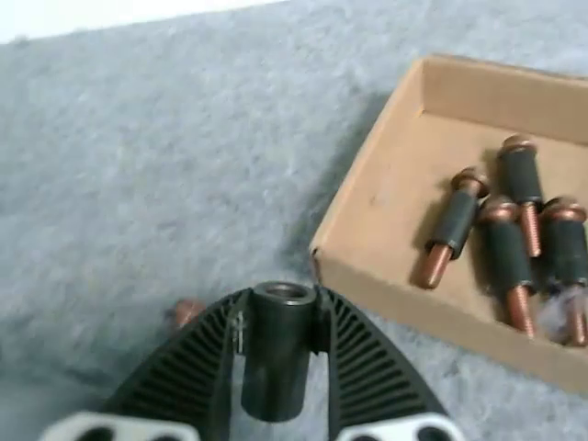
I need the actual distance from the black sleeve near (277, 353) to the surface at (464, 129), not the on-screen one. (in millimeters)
204mm.

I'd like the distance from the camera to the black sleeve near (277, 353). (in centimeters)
11.5cm.

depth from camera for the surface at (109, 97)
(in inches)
13.3in.

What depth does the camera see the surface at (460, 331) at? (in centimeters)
17.0cm.

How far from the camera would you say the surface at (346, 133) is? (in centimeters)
27.7cm.

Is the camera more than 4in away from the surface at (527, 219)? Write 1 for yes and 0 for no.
1

